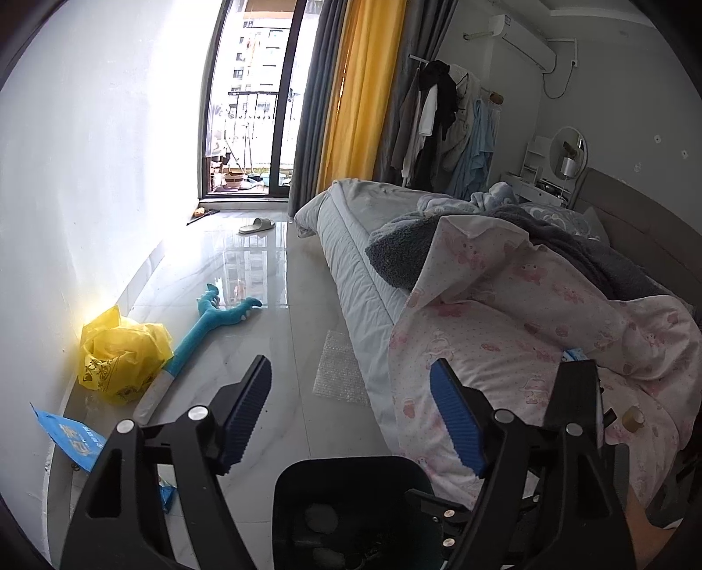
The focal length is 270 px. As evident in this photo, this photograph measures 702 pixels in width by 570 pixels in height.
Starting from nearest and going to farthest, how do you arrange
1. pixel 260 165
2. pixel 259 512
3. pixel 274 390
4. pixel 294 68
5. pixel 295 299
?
pixel 259 512 → pixel 274 390 → pixel 295 299 → pixel 294 68 → pixel 260 165

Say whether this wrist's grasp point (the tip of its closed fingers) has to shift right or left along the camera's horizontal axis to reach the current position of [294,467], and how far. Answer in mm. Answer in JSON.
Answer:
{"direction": "left", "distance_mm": 75}

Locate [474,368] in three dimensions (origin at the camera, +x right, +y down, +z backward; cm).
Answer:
(16.5, 10.2, -31.8)

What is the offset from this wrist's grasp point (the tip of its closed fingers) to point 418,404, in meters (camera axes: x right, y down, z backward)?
(0.103, 0.134, -0.237)

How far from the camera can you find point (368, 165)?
5.995 ft

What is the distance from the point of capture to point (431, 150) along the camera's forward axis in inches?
64.58

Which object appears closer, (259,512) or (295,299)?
(259,512)

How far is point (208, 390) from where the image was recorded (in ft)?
2.20

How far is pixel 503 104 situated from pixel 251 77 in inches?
92.30

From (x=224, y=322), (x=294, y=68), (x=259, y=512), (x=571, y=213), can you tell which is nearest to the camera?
(x=259, y=512)

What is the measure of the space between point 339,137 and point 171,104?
1139 millimetres

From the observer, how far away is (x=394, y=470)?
0.34 metres

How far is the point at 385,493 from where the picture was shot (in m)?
0.40

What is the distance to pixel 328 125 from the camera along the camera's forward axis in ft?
5.12

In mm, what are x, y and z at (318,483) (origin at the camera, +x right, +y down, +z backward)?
(-49, 313, -354)

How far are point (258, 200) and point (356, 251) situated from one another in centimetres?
155.8

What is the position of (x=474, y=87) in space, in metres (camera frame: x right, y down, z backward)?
(0.970, -1.571, -1.473)

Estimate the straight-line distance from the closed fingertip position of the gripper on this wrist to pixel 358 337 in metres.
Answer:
0.48

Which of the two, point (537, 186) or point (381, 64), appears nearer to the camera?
point (381, 64)

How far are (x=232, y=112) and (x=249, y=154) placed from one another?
544 mm

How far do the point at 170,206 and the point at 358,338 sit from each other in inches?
55.17

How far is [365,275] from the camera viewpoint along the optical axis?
25.12 inches

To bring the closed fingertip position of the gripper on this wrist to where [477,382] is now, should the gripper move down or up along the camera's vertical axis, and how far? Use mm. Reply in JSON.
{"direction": "down", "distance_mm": 83}

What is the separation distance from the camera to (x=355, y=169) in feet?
6.03

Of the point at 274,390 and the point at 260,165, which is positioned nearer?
the point at 274,390

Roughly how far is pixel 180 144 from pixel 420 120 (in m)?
1.57

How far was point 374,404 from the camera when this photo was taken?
1.692ft
